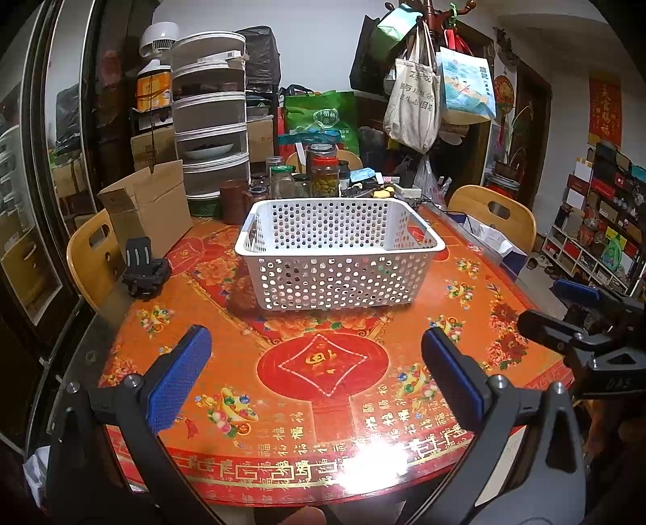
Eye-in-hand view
How far is the spot at (122, 320) to the spot at (254, 268)? (in cm) Number only. 29
How far is the spot at (381, 146) to the spot at (300, 50)? (in cm) Number only. 78
How far is the spot at (420, 161) to the spot at (288, 329)? (in cm) Number only. 98
From the camera's point of view, is the spot at (122, 320) or the spot at (420, 161) farther away? spot at (420, 161)
How far into the scene is the spot at (381, 146), counting from the camera? (in cm) Number only. 124
